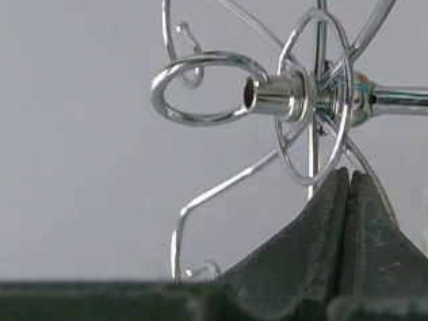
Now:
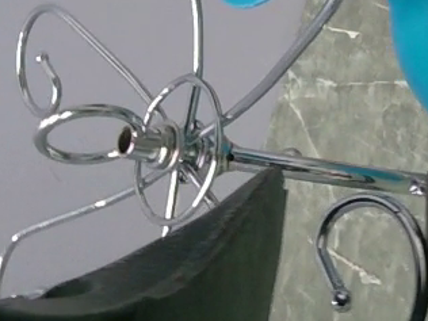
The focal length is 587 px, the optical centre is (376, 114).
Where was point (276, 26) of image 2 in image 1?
out of view
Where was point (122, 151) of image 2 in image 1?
[248, 105]
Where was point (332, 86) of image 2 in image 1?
out of view
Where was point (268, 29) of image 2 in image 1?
out of view
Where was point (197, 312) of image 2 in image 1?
on the gripper
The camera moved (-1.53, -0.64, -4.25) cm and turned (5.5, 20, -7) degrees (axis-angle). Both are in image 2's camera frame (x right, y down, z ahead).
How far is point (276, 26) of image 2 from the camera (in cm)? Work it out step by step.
In image 1: out of view, so can't triangulate
Estimated depth ~ 67.7 cm
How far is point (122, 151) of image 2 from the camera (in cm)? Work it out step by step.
In image 1: (248, 105)
Lens distortion: small
With the camera's turn undone = (248, 105) rotated by (-5.5, -20, 7) degrees = (4, 133)
Shift in x = 4 - 122 = -118 px
Pixels from centre = 4 - 376 = -372 px
Depth = (focal length * move right - pixels from centre * move ahead) / shift = (587 * (-1.53) - (-372) * (-4.25)) / (-118) = (-898.11 - 1581) / (-118) = -2479.11 / (-118) = 21.0 cm
